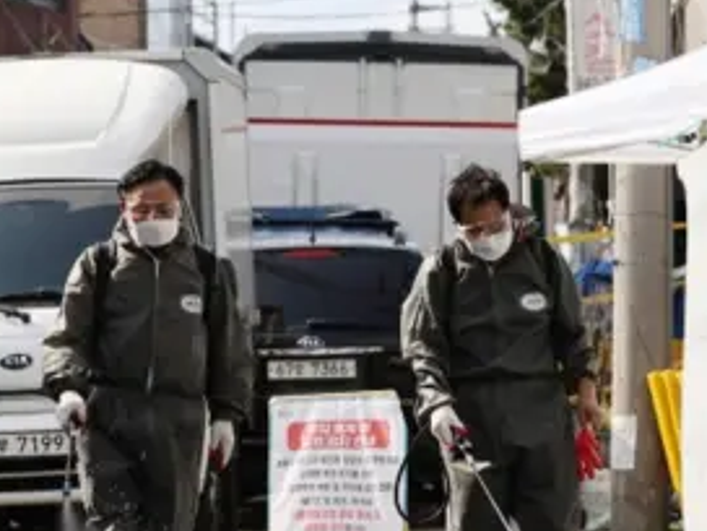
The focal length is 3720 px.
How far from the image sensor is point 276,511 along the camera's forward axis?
16230 millimetres

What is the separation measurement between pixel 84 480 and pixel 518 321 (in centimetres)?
168

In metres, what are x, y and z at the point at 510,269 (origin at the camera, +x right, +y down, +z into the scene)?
(0.55, 0.01, 12.97)

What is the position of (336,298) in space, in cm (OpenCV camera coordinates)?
(-11, 22, 2511)

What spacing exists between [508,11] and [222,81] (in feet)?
161

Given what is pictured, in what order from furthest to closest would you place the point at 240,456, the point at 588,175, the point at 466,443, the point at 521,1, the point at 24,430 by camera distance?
1. the point at 521,1
2. the point at 588,175
3. the point at 240,456
4. the point at 24,430
5. the point at 466,443

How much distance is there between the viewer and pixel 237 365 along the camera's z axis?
13415mm

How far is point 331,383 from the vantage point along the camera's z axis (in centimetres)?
2357

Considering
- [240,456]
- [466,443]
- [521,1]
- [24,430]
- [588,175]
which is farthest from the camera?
[521,1]

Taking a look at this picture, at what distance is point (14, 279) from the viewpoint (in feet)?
66.0

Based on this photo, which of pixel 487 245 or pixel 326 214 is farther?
pixel 326 214

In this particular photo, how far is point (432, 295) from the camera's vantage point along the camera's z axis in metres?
12.9

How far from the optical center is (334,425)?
16459 mm

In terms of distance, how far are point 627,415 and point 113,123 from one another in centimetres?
349

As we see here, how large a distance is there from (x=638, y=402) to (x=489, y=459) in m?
9.03

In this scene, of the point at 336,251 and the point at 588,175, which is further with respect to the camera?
the point at 588,175

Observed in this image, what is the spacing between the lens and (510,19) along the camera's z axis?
70.5 metres

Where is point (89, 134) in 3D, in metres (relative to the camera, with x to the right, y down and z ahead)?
(-1.47, -0.73, 20.67)

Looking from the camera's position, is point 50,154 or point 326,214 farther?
point 326,214

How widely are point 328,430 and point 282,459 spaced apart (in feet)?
0.80

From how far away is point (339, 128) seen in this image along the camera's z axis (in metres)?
30.4

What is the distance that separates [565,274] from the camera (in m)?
13.0

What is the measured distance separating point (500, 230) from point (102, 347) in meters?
1.50
